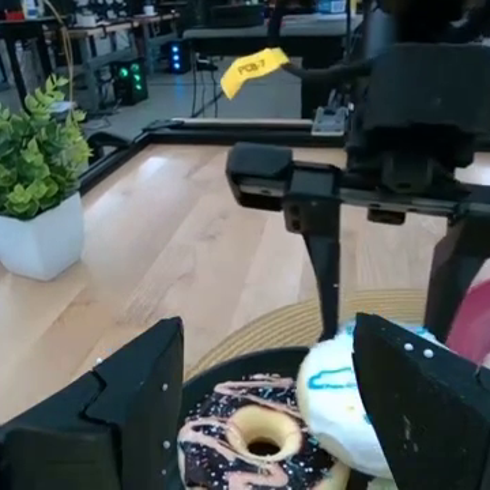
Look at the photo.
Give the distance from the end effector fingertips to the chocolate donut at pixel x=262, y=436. 5.4 inches from the fingertips.
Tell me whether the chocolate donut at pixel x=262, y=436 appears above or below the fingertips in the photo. The chocolate donut at pixel x=262, y=436 appears below the fingertips in the photo.
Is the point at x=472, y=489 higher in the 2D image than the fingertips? No.
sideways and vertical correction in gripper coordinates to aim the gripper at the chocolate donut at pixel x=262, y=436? Go 0.3 inches to the right and 4.3 inches down.
